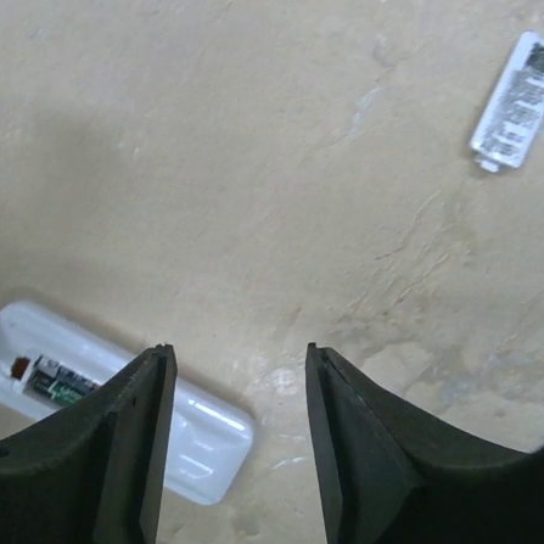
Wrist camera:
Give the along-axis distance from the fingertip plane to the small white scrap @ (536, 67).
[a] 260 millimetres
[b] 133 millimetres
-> [b] 133 millimetres
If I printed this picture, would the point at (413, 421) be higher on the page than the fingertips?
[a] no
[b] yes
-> [a] no
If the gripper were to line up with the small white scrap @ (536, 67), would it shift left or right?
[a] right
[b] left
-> [a] right
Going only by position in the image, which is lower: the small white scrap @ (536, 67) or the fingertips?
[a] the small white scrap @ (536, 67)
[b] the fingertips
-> [b] the fingertips
